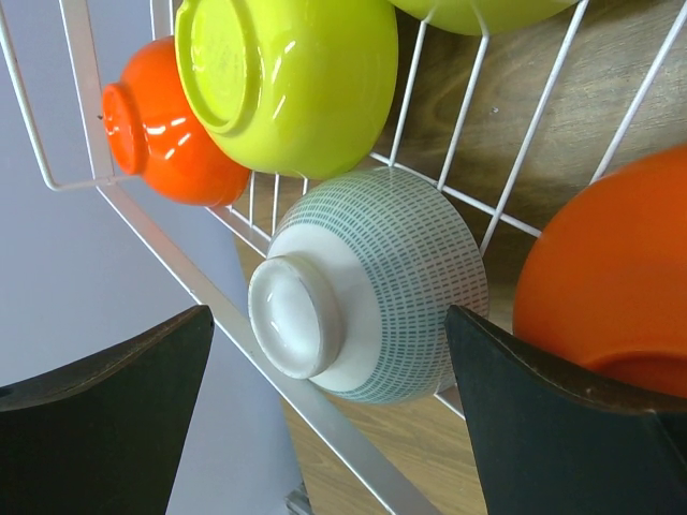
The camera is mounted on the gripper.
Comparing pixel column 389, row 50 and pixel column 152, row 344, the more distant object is pixel column 389, row 50.
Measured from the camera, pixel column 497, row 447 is 10.1 centimetres away.
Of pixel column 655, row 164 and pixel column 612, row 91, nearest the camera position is pixel column 655, row 164.
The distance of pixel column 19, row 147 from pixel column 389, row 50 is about 33.9 centimetres.
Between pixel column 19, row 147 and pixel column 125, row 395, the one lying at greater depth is pixel column 19, row 147.
